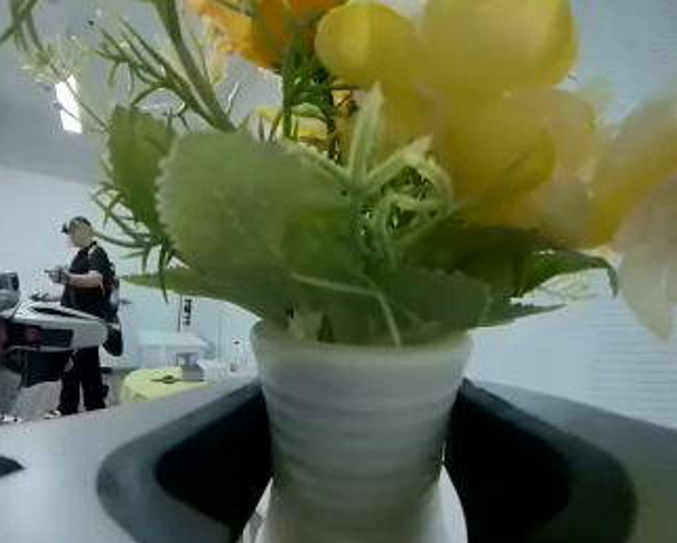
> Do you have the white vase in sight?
yes
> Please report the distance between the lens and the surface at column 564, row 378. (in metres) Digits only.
0.658
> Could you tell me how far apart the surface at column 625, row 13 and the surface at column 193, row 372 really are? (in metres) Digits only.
2.340
